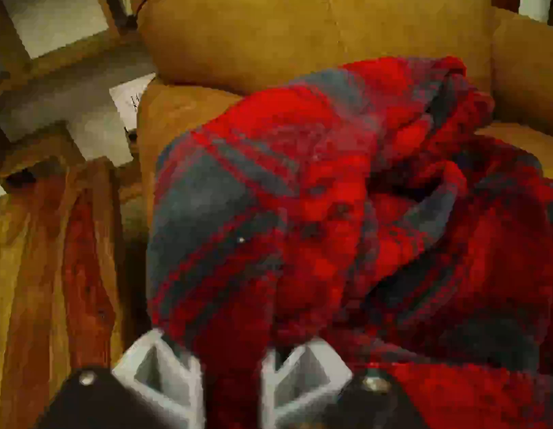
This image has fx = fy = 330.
In this photo, of the surface at (546, 83) and the surface at (34, 354), the more distant one is the surface at (546, 83).
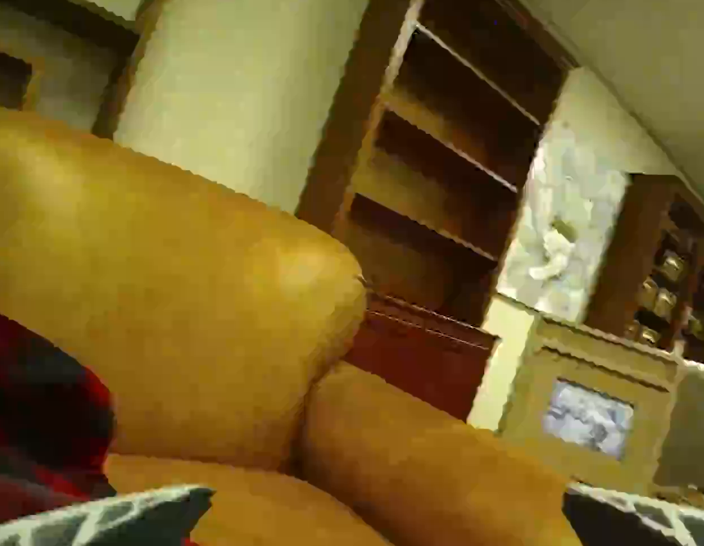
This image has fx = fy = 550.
In this photo, of the surface at (623, 79) and the surface at (391, 304), the more distant one is the surface at (623, 79).
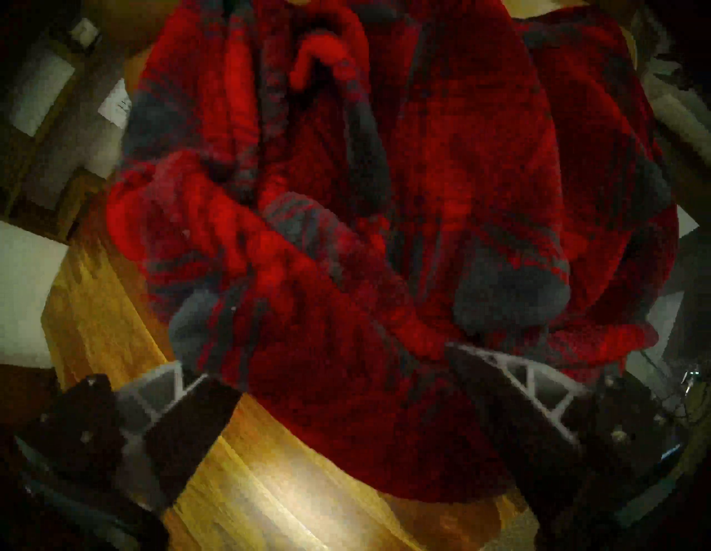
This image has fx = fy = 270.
In this photo, of the surface at (348, 485) and the surface at (494, 408), the more distant one is the surface at (348, 485).
